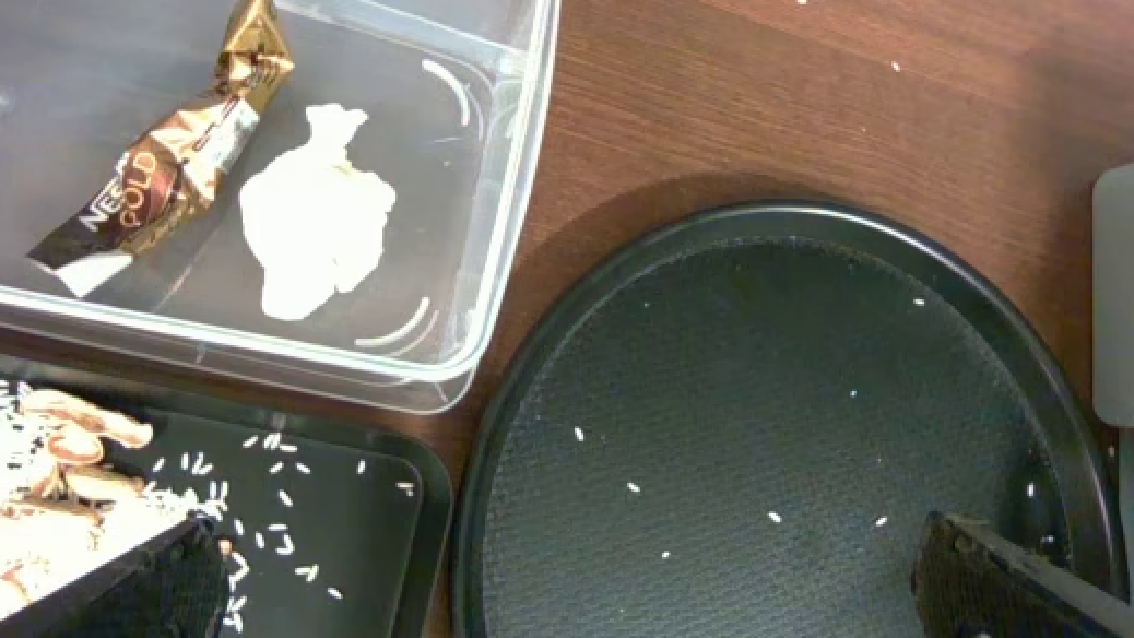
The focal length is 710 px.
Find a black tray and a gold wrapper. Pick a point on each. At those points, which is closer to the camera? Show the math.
Black tray: pixel (805, 385), depth: about 37.8 cm
Gold wrapper: pixel (173, 162), depth: about 29.4 cm
Depths: 29.4 < 37.8
Answer: gold wrapper
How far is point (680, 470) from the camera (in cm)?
35.2
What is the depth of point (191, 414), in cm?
30.4
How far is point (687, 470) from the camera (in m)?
0.353
